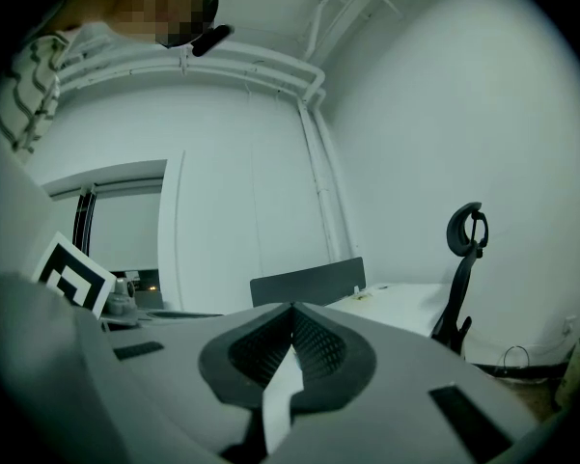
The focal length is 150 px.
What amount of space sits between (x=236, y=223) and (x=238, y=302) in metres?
0.465

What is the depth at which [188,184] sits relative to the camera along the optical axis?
0.778 meters

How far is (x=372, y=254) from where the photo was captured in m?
1.068

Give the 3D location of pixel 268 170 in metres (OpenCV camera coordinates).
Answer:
(-0.159, -0.459, 1.037)

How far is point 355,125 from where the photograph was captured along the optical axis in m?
1.144

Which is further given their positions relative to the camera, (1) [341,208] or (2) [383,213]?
(1) [341,208]

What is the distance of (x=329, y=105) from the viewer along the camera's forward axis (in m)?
1.405

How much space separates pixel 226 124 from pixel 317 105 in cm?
110.6

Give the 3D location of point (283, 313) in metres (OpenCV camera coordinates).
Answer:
(-0.005, 0.057, 0.094)

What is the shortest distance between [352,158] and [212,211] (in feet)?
4.040

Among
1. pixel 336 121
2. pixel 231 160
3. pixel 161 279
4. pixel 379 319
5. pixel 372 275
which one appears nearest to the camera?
pixel 379 319

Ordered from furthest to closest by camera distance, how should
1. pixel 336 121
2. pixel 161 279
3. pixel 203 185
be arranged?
pixel 336 121
pixel 203 185
pixel 161 279

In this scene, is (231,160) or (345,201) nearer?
(231,160)

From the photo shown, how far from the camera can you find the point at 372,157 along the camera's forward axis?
3.410 ft

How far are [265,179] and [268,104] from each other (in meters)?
0.951

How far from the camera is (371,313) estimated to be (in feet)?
1.983

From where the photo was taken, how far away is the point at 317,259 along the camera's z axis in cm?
103.2

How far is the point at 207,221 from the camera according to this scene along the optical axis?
0.792 metres

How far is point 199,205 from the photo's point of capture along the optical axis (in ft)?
2.578

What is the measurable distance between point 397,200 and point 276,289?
101.0 centimetres

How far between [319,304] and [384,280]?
0.584m

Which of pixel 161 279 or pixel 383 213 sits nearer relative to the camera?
pixel 161 279

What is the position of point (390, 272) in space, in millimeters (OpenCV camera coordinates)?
(754, 305, 947)
